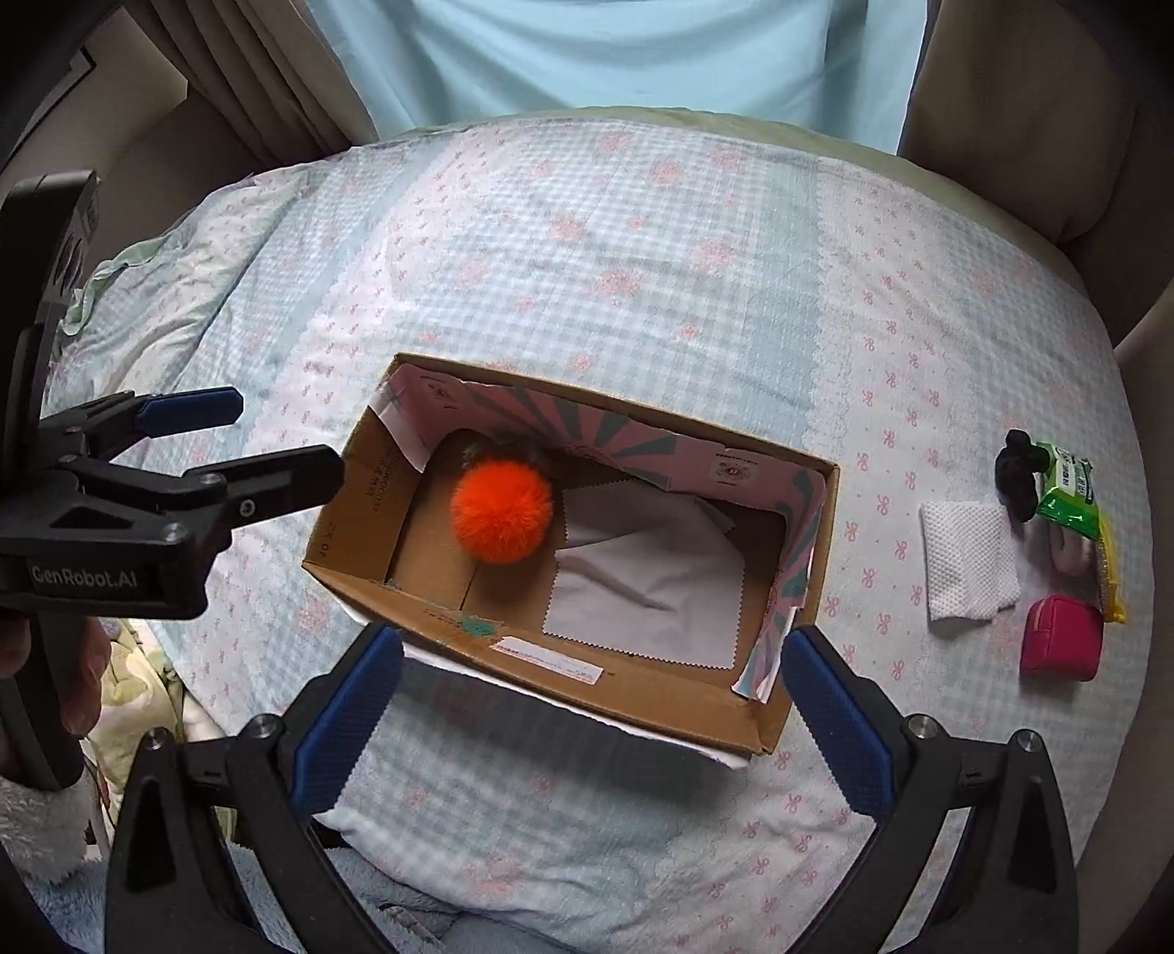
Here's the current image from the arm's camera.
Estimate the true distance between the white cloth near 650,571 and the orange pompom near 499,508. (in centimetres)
11.7 centimeters
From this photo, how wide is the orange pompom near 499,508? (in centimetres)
7.1 centimeters
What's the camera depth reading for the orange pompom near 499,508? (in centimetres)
29.8 centimeters
